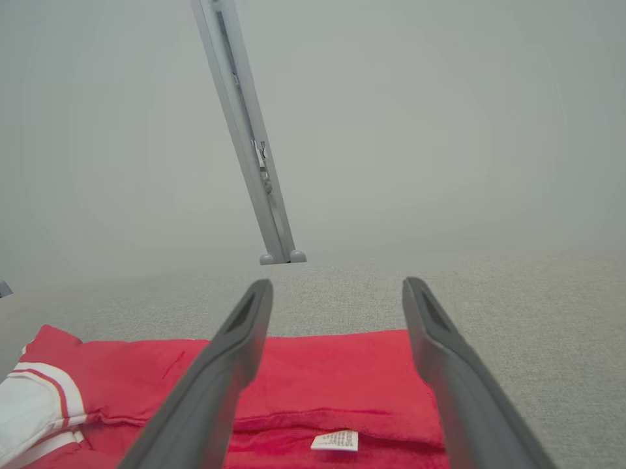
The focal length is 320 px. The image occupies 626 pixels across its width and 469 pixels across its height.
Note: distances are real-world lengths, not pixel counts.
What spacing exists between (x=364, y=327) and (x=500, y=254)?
0.21m

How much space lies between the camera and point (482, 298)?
0.987 feet

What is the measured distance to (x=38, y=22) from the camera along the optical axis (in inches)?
27.13

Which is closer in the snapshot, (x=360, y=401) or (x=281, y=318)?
(x=360, y=401)

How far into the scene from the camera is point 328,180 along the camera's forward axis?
2.310ft

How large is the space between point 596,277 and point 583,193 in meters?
0.38

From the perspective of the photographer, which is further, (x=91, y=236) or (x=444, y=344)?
(x=91, y=236)

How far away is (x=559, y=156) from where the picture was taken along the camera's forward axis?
0.57 metres

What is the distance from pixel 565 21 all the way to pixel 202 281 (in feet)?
2.26

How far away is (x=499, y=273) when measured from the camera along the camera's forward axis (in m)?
0.34

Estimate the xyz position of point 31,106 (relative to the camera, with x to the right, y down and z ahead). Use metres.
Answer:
(-0.643, -0.292, 0.773)

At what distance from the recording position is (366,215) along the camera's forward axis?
715 millimetres

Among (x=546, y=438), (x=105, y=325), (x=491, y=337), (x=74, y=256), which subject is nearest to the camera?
(x=546, y=438)

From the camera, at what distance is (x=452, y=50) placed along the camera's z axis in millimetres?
555

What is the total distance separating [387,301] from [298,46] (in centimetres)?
51.7

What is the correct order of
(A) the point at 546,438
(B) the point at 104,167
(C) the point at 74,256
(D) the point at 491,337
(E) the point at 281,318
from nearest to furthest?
(A) the point at 546,438 < (D) the point at 491,337 < (E) the point at 281,318 < (B) the point at 104,167 < (C) the point at 74,256

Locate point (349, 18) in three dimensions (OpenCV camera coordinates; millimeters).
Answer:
(63, -373, 578)

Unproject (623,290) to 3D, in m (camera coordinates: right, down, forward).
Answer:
(0.293, 0.052, 0.276)

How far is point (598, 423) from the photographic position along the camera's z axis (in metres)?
0.17

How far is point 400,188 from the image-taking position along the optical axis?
671 mm

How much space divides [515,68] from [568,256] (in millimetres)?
363

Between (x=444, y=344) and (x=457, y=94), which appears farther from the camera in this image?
(x=457, y=94)

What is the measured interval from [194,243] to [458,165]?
2.109ft
